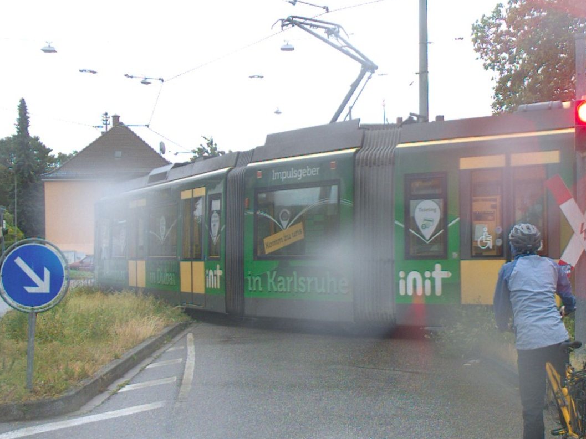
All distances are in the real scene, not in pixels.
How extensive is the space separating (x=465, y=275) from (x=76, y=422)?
6886 mm

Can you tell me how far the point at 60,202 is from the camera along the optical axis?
219 ft

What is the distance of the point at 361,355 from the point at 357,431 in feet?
15.8

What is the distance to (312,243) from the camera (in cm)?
1530

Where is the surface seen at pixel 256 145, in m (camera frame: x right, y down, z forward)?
(-0.69, -1.35, 17.21)

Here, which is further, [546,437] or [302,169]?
[302,169]

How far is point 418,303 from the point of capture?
1370 centimetres

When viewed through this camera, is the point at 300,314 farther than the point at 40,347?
Yes

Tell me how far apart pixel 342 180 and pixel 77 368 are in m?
6.31

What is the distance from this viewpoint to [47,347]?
11174 mm

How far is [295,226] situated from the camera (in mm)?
15685

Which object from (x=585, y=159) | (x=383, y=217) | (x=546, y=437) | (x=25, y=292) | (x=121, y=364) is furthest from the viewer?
(x=383, y=217)

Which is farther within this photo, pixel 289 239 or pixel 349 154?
pixel 289 239

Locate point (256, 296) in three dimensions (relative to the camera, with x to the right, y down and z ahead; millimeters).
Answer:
(-668, 1353, 16473)

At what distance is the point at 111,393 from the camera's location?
357 inches

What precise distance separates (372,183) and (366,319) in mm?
2107

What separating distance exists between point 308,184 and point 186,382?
6890 mm

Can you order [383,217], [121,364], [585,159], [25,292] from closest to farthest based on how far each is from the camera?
[25,292] → [121,364] → [585,159] → [383,217]

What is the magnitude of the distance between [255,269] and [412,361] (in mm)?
5611

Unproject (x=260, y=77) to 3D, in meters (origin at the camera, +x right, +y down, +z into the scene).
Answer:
(-0.87, -3.65, 24.24)

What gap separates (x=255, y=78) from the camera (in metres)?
24.2

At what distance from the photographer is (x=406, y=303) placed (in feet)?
45.4

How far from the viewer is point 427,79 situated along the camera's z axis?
26.3m
